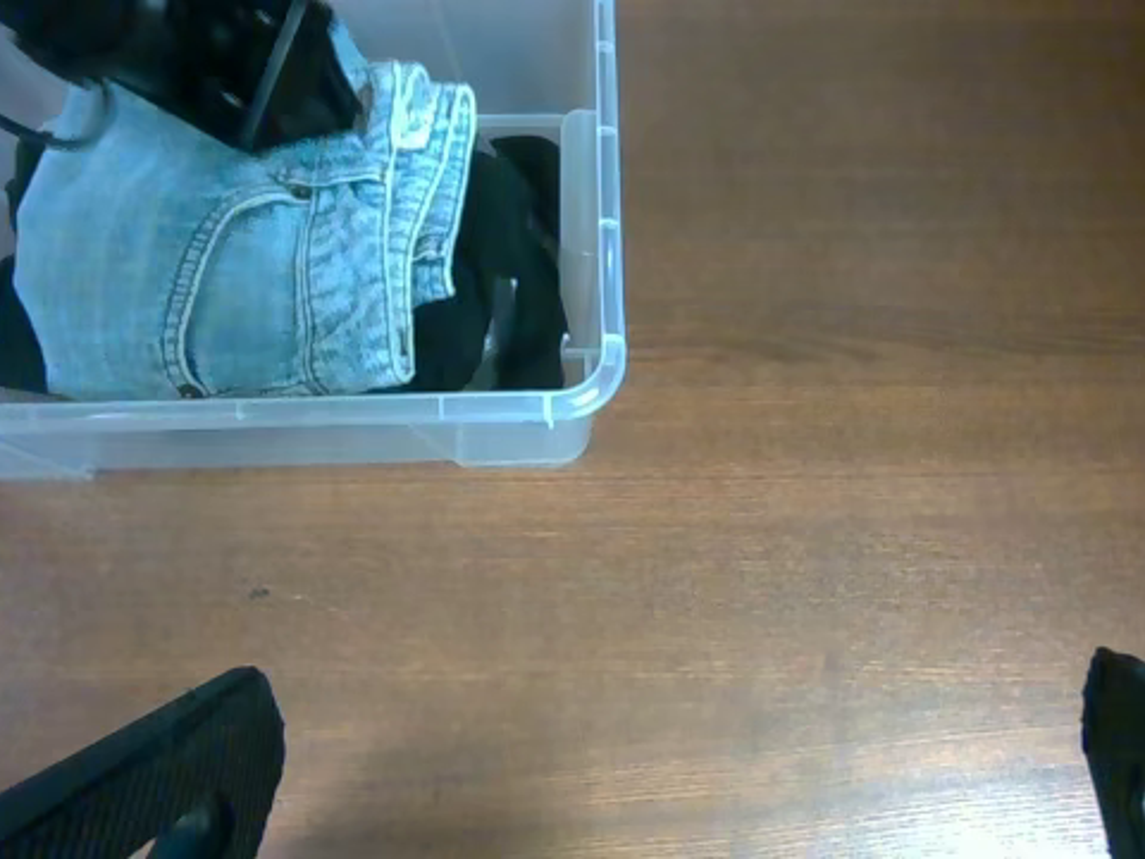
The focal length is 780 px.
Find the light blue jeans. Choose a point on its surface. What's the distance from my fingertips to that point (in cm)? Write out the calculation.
Where the fingertips would meet: at (645, 711), depth ~ 9.5 cm
Light blue jeans: at (227, 275), depth ~ 35.0 cm
Ahead = object depth - fingertip depth = 35.0 - 9.5 = 25.5 cm
Right of the fingertips ~ -19.0 cm
Down from the fingertips ~ -10.4 cm
Total distance = sqrt(ahead**2 + right**2 + down**2) = sqrt(25.5**2 + (-19.0)**2 + (-10.4)**2) = 33.5 cm
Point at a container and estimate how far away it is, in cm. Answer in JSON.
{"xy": [528, 48], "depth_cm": 46.1}
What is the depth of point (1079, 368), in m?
0.480
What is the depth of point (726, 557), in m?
0.430
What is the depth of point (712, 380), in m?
0.465
